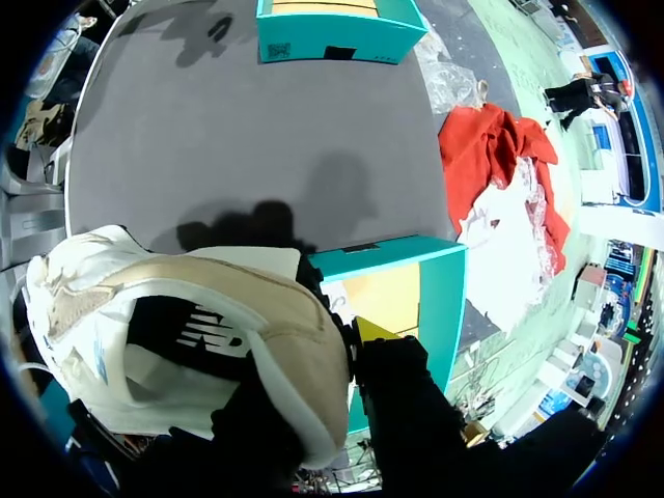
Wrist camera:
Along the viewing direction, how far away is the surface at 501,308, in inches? ~60.9 in.
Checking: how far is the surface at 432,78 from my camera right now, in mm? ~1161 mm.
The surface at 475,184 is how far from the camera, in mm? ~1326 mm.
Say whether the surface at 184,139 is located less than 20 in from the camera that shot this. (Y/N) Y.
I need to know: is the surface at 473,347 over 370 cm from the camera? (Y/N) N.
